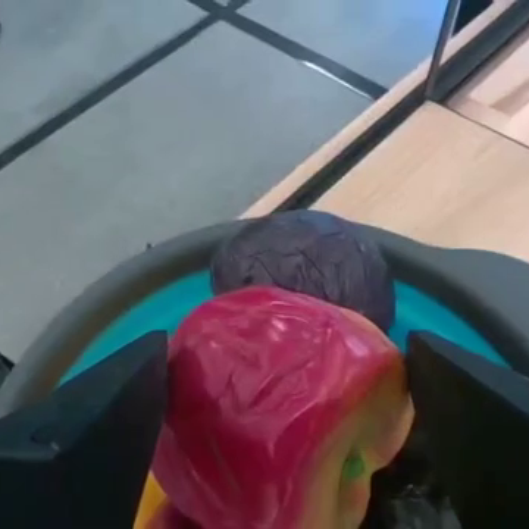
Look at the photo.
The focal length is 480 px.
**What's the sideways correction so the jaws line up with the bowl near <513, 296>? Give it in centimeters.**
8.2 cm to the right

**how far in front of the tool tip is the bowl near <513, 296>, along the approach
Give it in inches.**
2.3 in

